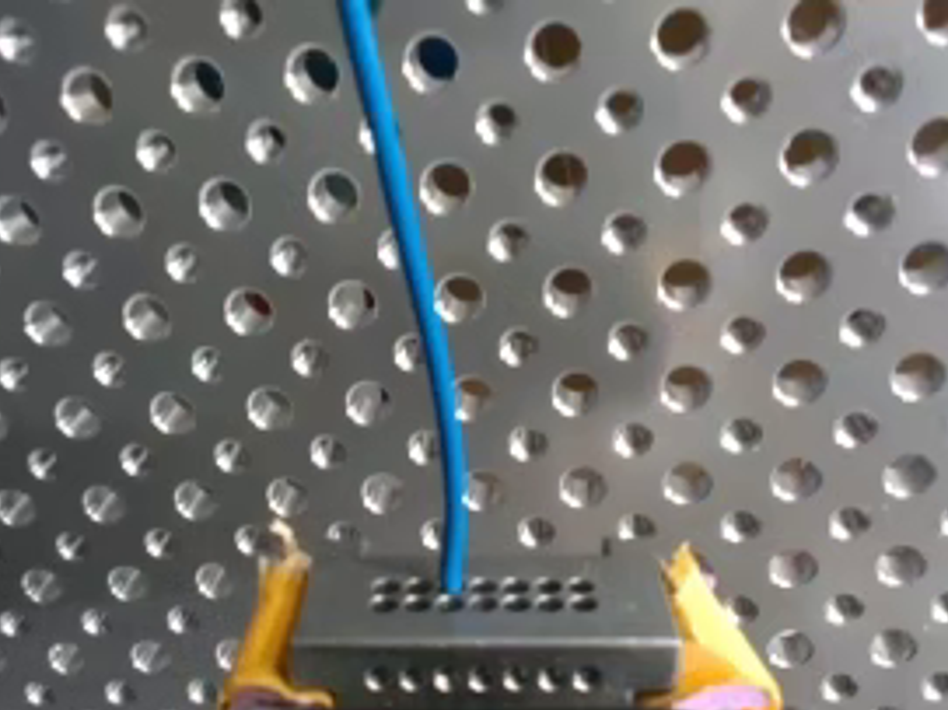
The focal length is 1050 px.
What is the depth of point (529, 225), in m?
0.18
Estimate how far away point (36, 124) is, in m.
0.18
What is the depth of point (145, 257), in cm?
19.4
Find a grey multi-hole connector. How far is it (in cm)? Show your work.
Pixel: (557, 631)
Opposite edges: (299, 631), (676, 631)
Apparent span = 676 - 299 = 377 px
Real span ≈ 4.0 cm
Distance from the camera = focal length · real span / apparent span = 1050 · 4.0 / 377 = 11.1 cm
